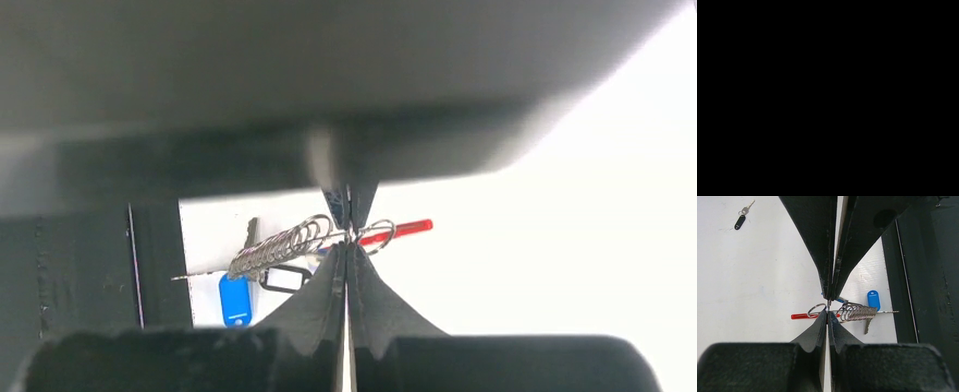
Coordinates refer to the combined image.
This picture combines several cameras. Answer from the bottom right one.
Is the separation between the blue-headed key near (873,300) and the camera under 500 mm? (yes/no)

Yes

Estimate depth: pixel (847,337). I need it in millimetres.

86

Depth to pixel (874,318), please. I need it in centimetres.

32.0

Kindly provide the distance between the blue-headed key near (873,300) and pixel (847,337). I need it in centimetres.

24.3

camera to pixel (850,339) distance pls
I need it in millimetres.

83

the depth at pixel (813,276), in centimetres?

37.2

